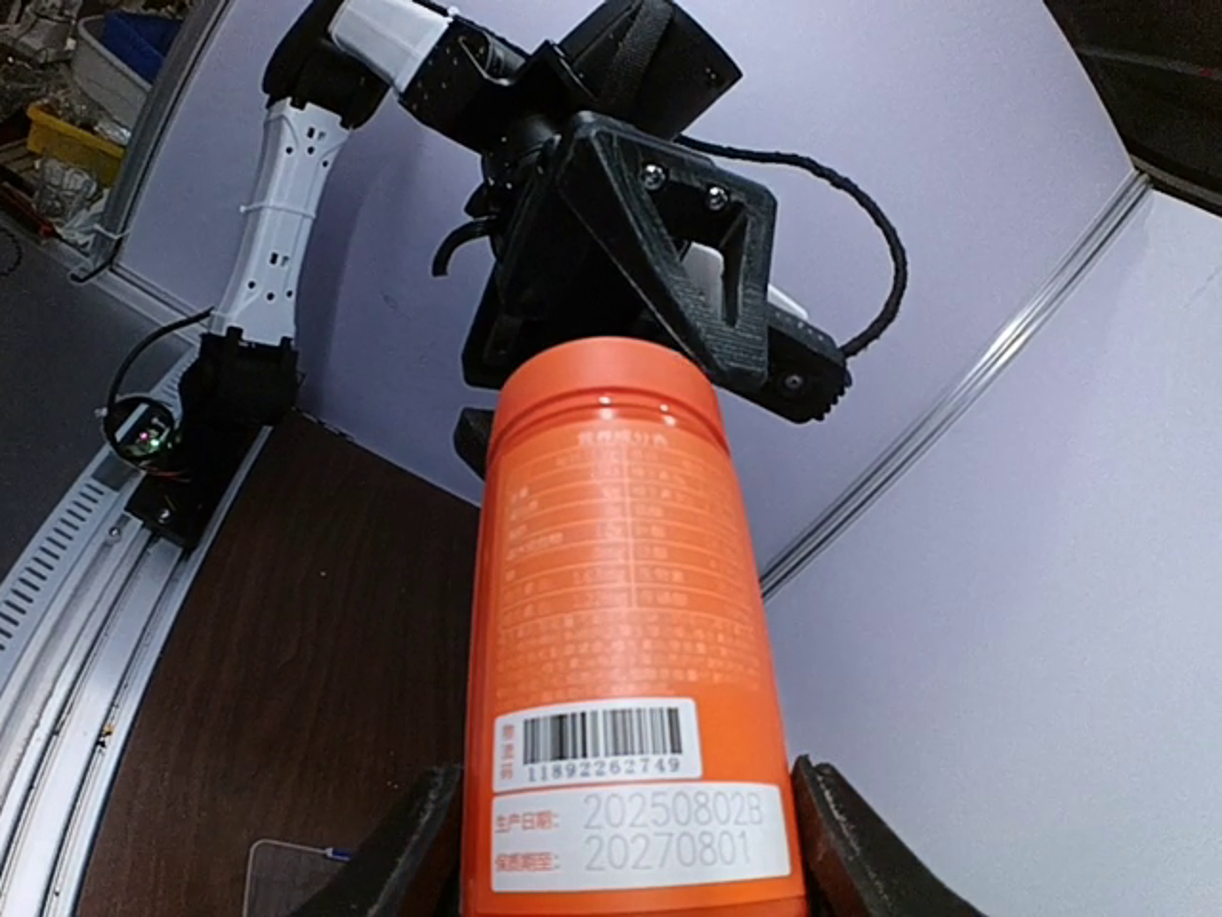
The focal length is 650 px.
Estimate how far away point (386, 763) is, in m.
0.43
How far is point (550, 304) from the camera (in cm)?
20.6
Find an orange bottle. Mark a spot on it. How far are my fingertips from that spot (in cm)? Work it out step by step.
Where the fingertips would meet: pixel (630, 800), depth: about 9.2 cm
Orange bottle: pixel (631, 774), depth: about 7.2 cm
Ahead = object depth - fingertip depth = 7.2 - 9.2 = -2.0 cm
Right of the fingertips: about 0.0 cm
Down from the fingertips: about -1.5 cm
Distance = sqrt(ahead^2 + right^2 + down^2) = sqrt((-2.0)^2 + 0.0^2 + (-1.5)^2) = 2.5 cm
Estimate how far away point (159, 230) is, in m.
0.56
